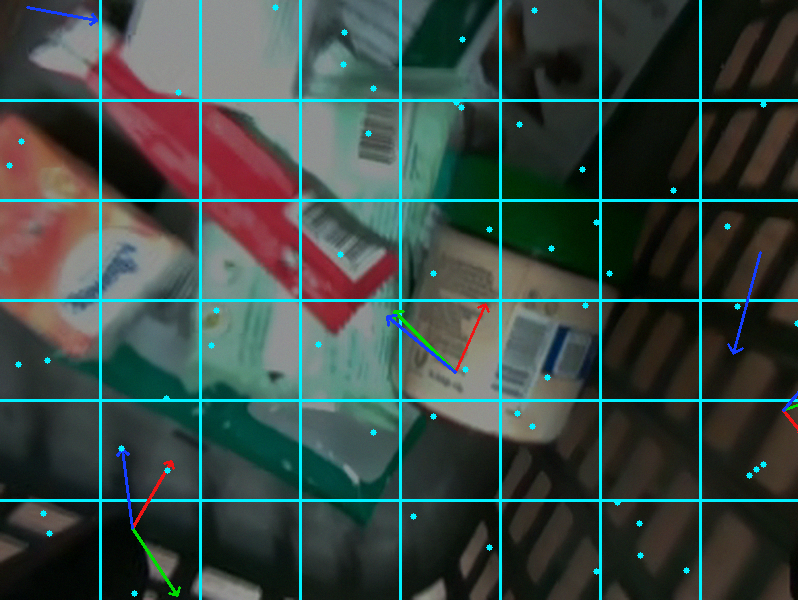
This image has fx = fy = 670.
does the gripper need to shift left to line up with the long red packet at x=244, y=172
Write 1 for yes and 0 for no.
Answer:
1
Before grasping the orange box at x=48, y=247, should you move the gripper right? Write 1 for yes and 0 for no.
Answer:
0
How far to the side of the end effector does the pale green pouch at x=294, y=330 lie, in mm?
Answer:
59 left
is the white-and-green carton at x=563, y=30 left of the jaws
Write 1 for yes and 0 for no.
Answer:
0
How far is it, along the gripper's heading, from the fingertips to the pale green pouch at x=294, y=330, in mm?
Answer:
139
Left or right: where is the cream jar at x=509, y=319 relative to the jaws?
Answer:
right
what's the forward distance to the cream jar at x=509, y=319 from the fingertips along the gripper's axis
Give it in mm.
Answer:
115
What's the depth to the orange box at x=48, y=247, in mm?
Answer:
215
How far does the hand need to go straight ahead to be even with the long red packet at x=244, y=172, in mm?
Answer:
150
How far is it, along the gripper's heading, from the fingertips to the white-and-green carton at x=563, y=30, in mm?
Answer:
195
